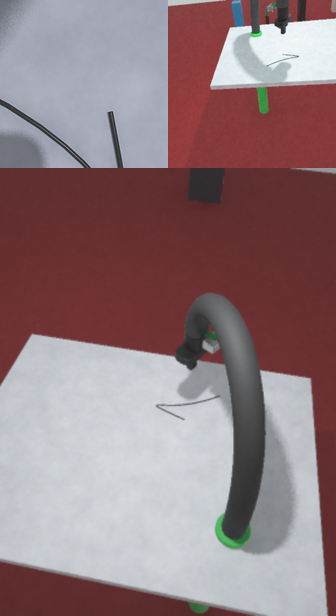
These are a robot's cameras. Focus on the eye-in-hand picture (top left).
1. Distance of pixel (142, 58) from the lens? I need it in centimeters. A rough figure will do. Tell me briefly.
The scene depth at pixel (142, 58) is 30 centimetres.
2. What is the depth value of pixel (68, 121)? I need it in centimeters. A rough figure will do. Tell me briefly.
Pixel (68, 121) appears at a camera distance of 29 centimetres.
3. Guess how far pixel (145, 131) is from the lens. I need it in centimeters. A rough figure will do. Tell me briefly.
Pixel (145, 131) is at a depth of 30 centimetres.
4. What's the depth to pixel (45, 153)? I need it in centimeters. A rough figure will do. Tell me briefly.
The camera sees pixel (45, 153) at a depth of 29 centimetres.
